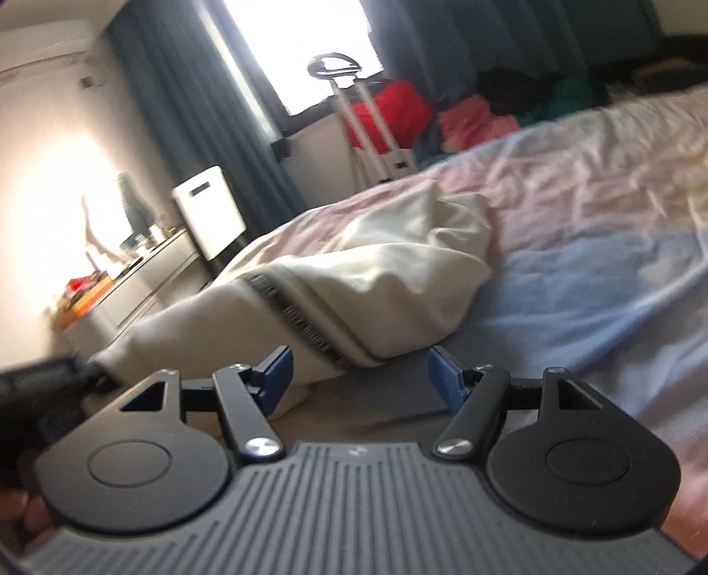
Which is closer to the camera if you compare the bed sheet located at 598,266 and pixel 601,305? Use a full sentence. -> Between the bed sheet located at 598,266 and pixel 601,305, the one more in the foreground is pixel 601,305.
Let me know the depth of pixel 212,197. Tell me briefly. -> The camera is separated from pixel 212,197 by 1383 mm.
Estimate how far from the lens pixel 597,244 is. Use a full sentence. -> From where the picture was taken, pixel 597,244 is about 246 mm away.
Give me the range from the camera to pixel 131,131. Tell me briefly. -> The z-distance from the camera to pixel 131,131 is 1627 mm.
Along the viewing direction, how far away is pixel 476,341? Tell me briefly. -> Along the camera's viewing axis, pixel 476,341 is 238 mm out.
